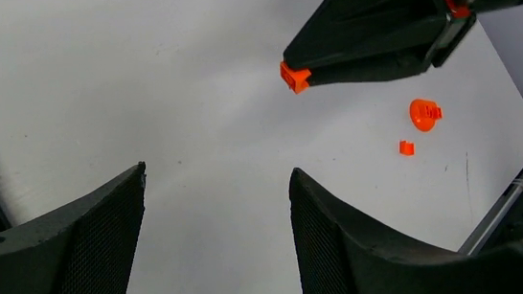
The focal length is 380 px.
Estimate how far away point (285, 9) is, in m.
0.455
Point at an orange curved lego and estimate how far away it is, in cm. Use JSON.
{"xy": [296, 79], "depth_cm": 20.4}
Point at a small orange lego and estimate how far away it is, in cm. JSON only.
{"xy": [424, 111], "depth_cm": 50.7}
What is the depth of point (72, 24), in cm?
33.9
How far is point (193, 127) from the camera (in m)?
0.366
